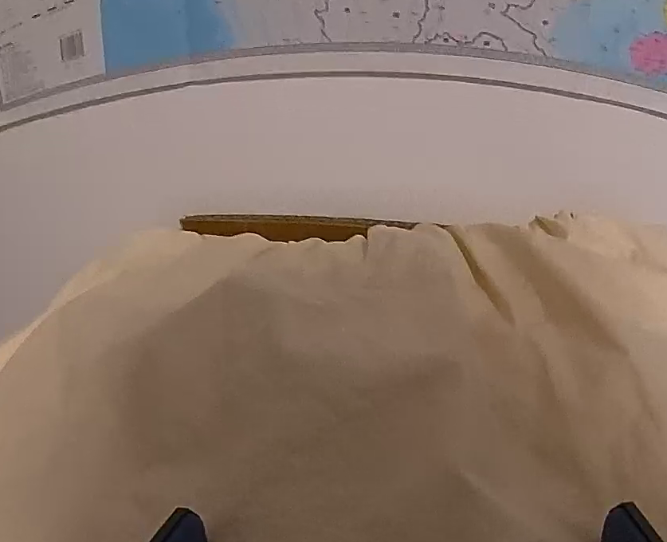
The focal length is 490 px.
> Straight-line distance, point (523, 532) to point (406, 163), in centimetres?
Approximately 24.2 cm
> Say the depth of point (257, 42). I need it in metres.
Approximately 0.288 m
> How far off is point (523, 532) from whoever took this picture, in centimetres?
Approximately 10.0 cm
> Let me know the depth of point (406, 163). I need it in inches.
Approximately 11.9 in
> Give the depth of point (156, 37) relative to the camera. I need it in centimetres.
Approximately 29.8 cm
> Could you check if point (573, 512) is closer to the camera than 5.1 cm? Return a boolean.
False
